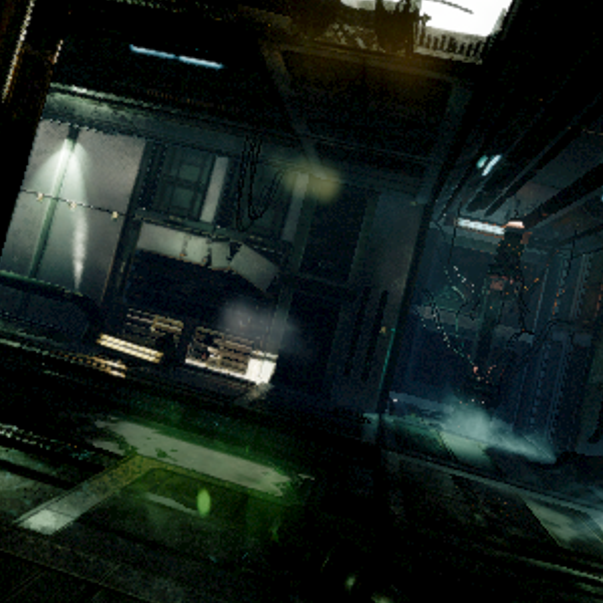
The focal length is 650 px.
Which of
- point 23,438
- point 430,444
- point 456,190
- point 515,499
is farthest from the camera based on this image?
point 456,190

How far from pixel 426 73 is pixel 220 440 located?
5778mm

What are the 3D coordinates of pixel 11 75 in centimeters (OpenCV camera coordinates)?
(-127, -99, 271)

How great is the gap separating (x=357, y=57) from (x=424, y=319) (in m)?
10.9

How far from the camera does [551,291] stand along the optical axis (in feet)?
53.4

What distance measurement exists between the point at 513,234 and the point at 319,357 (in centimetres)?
502

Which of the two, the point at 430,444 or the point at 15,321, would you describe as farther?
the point at 15,321

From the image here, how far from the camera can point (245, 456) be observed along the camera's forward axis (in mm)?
9206

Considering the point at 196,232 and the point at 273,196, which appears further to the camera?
the point at 196,232

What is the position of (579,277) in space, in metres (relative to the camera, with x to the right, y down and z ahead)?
(6.28, -0.62, 14.77)

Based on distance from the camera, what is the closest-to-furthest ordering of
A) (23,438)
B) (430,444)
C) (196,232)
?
(23,438)
(430,444)
(196,232)

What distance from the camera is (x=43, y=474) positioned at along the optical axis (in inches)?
207

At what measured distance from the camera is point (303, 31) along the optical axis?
5.99m

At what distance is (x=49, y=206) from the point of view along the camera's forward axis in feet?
45.6

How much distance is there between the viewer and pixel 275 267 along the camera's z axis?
13259 millimetres

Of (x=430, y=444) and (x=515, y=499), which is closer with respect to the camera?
(x=515, y=499)

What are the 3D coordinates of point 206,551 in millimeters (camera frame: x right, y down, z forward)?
(-643, 1647, 4476)

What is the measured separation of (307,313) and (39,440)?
7467 mm

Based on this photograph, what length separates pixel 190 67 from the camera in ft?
31.0

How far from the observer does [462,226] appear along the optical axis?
1590 centimetres

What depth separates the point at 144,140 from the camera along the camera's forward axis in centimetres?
1369

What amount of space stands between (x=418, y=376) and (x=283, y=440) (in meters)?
7.66

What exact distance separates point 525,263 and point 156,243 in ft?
29.9
